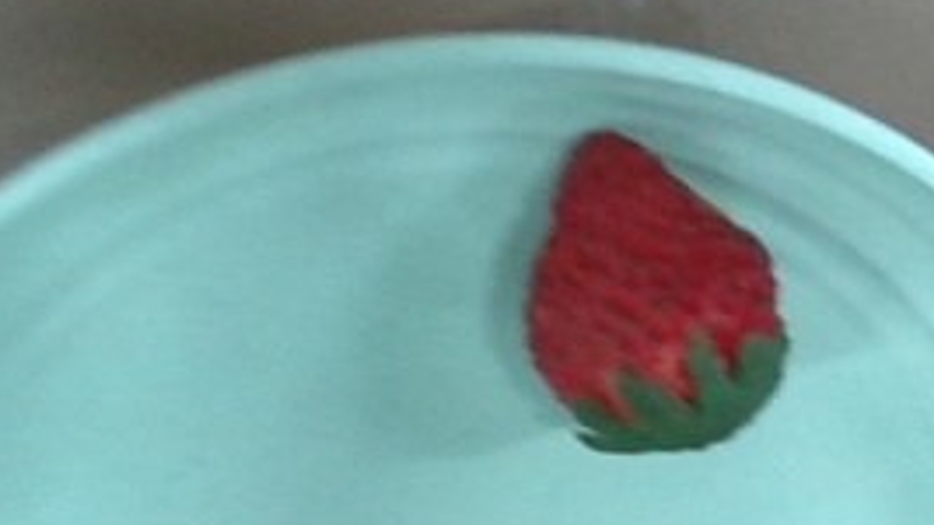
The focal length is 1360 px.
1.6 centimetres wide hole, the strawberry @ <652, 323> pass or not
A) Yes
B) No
B

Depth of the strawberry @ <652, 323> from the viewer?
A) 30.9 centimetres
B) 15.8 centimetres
B

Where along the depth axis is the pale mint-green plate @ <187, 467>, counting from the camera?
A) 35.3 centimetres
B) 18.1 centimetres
B

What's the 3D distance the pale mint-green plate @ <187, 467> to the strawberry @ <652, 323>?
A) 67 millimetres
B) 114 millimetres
A

